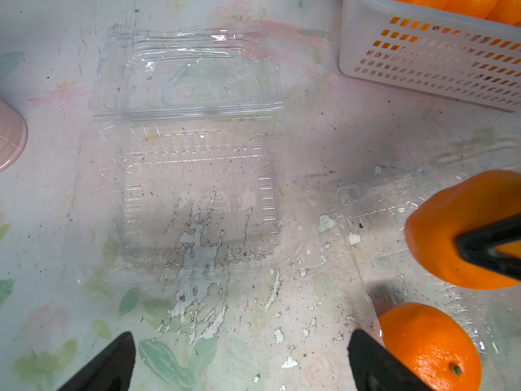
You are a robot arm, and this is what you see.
The orange at x=426, y=340: offset from the fingertips, in the hand frame?
15.1 cm right; 8.2 cm down; 5.2 cm forward

What's the fingertip-to-target distance if the target is the white basket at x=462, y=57?
36.3 cm

